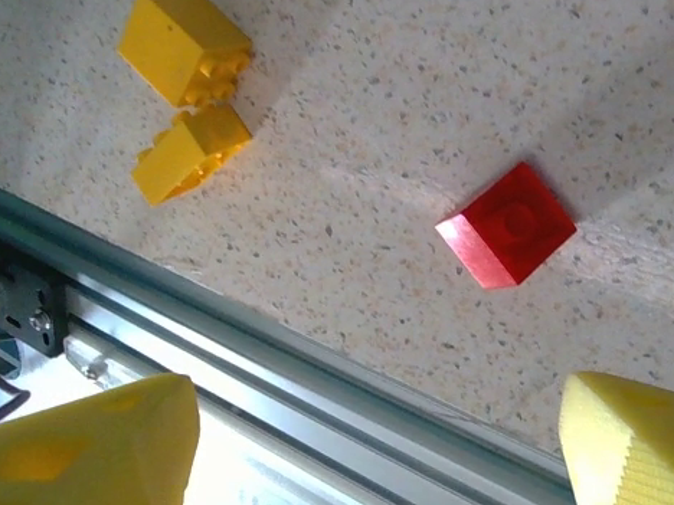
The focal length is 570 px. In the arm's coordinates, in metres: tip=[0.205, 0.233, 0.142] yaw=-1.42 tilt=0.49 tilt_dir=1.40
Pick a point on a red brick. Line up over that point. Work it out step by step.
Red brick: at (507, 223)
Spot straight below the gripper: (533, 191)
Error right in the picture ≈ -0.005 m
Error up in the picture ≈ -0.009 m
Picture right, in the arm's axes = (cos(yaw), sin(yaw)) = (cos(-1.42), sin(-1.42)) = (0.150, -0.989)
Picture up, in the arm's axes = (-sin(yaw), cos(yaw)) = (0.989, 0.150)
Move = error right * picture right + error up * picture up = -0.005 * (0.150, -0.989) + (-0.009) * (0.989, 0.150) = (-0.010, 0.004) m
New position = tip + move = (0.205, 0.233) + (-0.010, 0.004) = (0.195, 0.237) m
Length of the move = sqrt((-0.010)^2 + 0.004^2) = 0.011 m
Lined up to begin with (within 0.02 m)? 0.011 < 0.02, so yes
